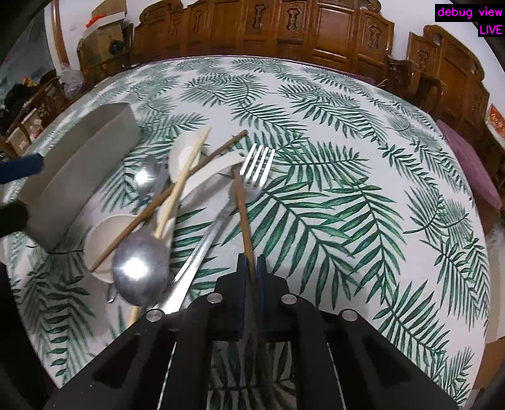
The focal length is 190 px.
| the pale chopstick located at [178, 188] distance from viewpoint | 14 cm |
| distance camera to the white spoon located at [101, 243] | 11 cm |
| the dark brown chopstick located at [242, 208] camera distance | 15 cm |
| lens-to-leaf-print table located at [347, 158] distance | 19 cm |
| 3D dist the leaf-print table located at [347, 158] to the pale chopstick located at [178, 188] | 18 cm |
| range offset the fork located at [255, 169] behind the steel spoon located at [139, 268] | 8 cm |
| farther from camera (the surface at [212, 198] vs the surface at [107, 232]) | the surface at [212, 198] |
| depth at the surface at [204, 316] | 7 cm |
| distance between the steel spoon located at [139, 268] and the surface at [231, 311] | 7 cm |
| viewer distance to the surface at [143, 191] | 17 cm |
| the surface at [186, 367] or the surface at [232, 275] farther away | the surface at [232, 275] |
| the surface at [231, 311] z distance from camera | 7 cm |
